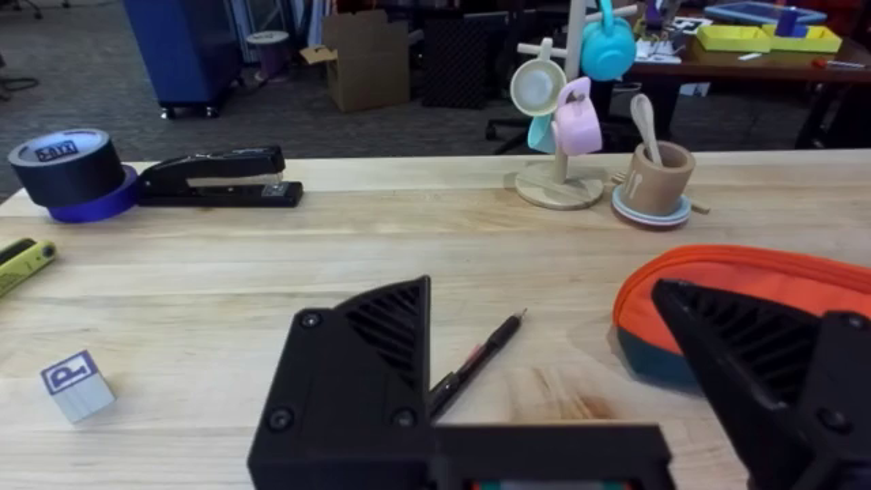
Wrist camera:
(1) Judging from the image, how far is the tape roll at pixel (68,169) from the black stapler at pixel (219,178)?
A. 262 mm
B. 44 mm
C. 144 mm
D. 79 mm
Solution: C. 144 mm
